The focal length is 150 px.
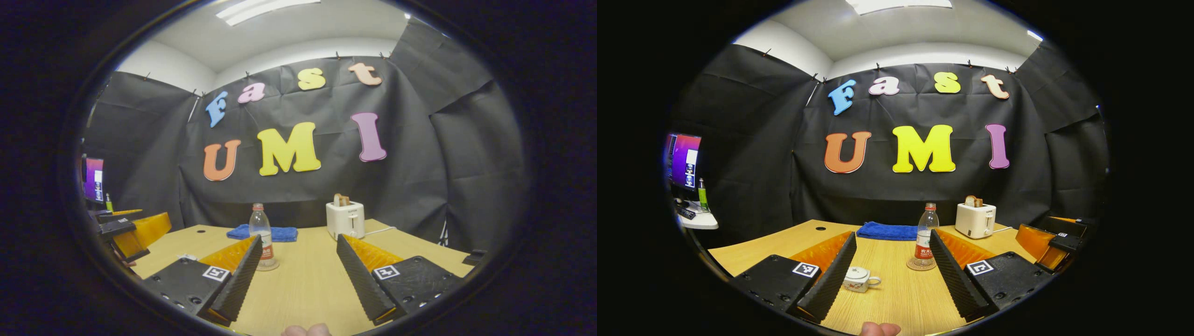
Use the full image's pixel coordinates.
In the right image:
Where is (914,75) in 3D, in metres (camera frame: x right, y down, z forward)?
(0.138, -0.773, 0.847)

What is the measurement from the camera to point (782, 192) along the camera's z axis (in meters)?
0.720

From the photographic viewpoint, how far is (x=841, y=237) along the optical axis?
4.76 inches

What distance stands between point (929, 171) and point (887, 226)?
37.7 cm

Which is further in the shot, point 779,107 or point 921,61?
point 921,61

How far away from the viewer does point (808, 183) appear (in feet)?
2.681

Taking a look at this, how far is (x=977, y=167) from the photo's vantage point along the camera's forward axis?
681mm

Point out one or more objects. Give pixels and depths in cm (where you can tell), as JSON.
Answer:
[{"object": "wooden table", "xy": [895, 289]}, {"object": "folded blue towel", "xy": [887, 231], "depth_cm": 60.6}, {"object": "white toaster", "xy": [975, 220], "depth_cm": 48.8}, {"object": "clear water bottle", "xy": [926, 235]}, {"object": "round coaster", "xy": [921, 265], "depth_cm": 32.7}, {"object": "small white teapot", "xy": [858, 279]}]

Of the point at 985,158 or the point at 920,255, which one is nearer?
the point at 920,255

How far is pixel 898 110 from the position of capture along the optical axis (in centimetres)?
82.1

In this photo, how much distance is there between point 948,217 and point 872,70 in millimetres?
1307

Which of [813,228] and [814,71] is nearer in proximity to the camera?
[813,228]

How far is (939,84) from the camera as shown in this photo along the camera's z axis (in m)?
0.794

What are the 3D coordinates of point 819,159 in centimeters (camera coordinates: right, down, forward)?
(-47.4, -7.0, 83.3)

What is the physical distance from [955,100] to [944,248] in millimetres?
927

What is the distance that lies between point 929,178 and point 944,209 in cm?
20.1

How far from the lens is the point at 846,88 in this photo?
3.080 ft

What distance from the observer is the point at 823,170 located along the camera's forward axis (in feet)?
2.682
